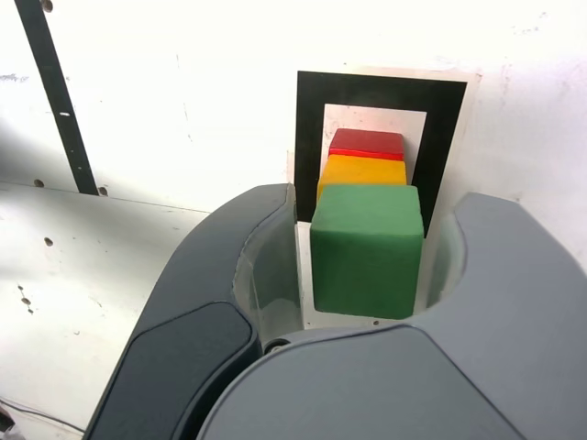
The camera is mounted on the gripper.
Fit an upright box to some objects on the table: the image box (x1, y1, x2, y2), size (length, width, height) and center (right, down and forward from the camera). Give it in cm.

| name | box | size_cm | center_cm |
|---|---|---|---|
| red block | [328, 128, 404, 160] | [3.9, 0.6, 3.7] | [4.4, -4.6, 21.1] |

